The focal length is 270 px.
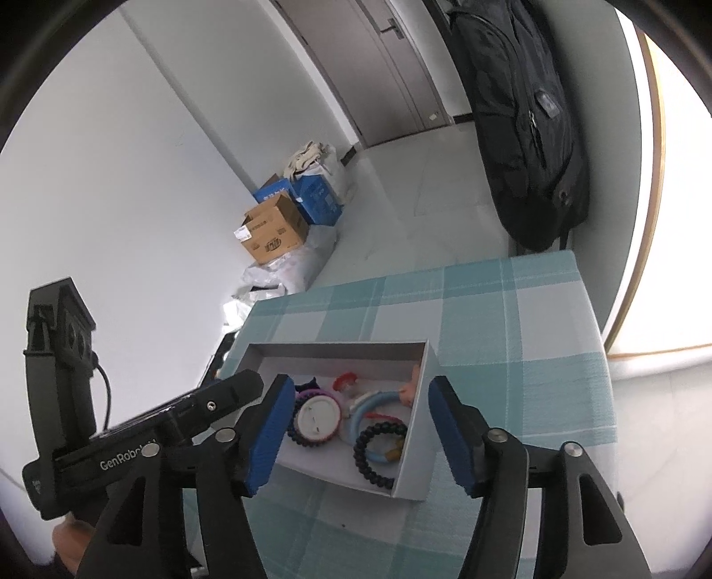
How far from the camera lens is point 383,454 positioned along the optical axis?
0.602 ft

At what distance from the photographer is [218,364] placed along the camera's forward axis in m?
1.015

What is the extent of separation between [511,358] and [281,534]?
24.5 centimetres

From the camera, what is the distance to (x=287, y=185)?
1191 millimetres

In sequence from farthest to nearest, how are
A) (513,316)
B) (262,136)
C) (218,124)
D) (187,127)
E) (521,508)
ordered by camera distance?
1. (262,136)
2. (218,124)
3. (187,127)
4. (513,316)
5. (521,508)

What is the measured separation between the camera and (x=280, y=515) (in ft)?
0.599

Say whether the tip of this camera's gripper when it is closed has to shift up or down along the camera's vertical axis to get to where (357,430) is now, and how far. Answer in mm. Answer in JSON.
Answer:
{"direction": "down", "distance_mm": 58}

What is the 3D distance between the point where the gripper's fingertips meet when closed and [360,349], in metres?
0.071

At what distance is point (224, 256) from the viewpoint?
1137mm

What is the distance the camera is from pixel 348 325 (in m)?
0.303

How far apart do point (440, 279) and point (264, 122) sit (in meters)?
1.691

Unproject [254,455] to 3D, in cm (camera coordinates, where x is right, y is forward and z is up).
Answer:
(-3.0, 6.4, -4.1)

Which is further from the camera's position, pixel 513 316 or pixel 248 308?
pixel 248 308

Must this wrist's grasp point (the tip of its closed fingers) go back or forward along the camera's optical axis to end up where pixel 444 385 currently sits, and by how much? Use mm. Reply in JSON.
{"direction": "back", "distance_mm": 28}

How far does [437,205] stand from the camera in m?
1.163

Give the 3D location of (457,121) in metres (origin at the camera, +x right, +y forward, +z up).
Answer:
(0.805, 1.840, 1.589)

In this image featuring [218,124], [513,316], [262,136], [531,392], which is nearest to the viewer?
[531,392]

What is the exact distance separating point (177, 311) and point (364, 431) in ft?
3.501

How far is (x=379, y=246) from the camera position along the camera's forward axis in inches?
44.76

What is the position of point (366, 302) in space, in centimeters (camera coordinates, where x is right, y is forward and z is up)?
(0.3, 31.4, 0.7)

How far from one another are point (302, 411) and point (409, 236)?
0.986 meters

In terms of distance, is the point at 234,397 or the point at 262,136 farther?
the point at 262,136

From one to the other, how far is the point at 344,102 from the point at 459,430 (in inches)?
104.00

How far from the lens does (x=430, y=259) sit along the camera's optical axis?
0.954 meters

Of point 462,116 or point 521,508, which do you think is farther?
point 462,116

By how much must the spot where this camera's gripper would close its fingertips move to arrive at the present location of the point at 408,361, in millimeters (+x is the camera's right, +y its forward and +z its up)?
(31, 63, -2)

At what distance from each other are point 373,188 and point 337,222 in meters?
0.358
